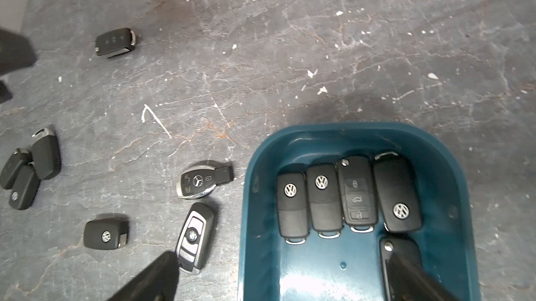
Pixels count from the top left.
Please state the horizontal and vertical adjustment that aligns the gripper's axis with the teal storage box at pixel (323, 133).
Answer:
right: 3.0 cm and up: 0.9 cm
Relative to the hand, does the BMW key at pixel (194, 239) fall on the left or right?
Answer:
left
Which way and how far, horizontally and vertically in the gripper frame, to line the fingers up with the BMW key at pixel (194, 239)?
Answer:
left: 10.6 cm and down: 11.8 cm
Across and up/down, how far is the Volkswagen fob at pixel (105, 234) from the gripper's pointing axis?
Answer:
left: 23.7 cm and down: 14.3 cm
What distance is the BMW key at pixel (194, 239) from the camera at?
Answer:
approx. 24.6 cm
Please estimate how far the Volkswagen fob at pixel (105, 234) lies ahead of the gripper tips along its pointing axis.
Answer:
approx. 13.5 cm
